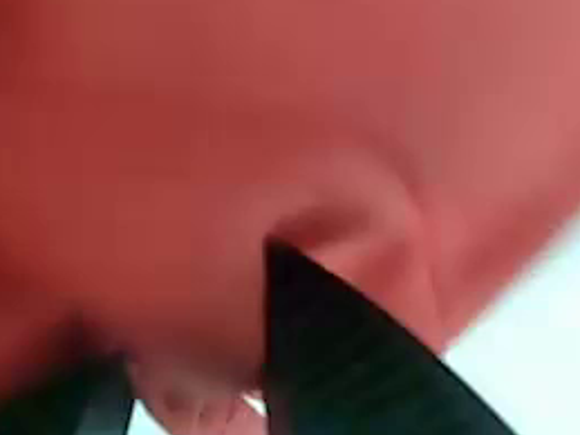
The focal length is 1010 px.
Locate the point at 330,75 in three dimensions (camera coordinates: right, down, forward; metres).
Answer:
(0.005, -0.019, 0.132)

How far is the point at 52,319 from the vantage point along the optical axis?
11.6cm

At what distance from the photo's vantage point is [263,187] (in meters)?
0.130

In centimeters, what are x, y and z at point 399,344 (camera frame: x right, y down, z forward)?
(1.2, 1.4, 11.1)

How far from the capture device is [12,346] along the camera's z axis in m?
0.110

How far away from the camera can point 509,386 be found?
157 millimetres

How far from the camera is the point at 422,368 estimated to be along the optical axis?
0.107 m

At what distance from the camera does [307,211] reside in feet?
0.436

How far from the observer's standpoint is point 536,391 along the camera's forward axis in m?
0.157

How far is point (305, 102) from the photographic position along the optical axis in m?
0.131

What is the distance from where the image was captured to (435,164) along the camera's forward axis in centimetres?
14.0
